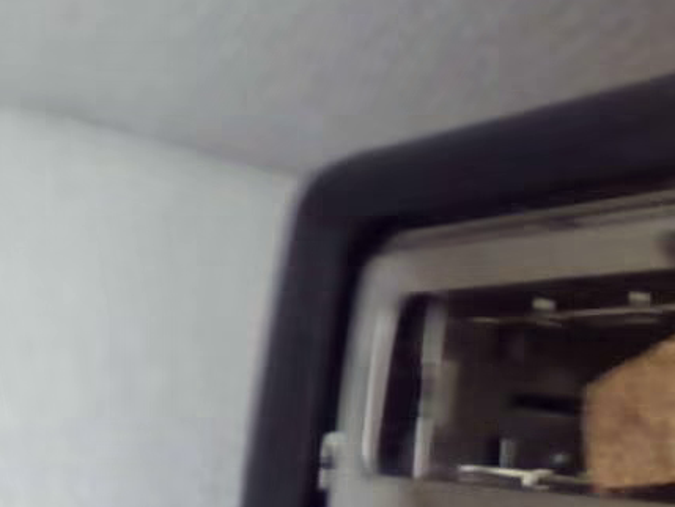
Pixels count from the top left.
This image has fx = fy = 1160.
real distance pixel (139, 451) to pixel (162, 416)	1.8 cm
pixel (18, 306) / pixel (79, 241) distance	3.9 cm
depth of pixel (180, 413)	47.1 cm
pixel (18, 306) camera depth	44.2 cm
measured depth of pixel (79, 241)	46.6 cm
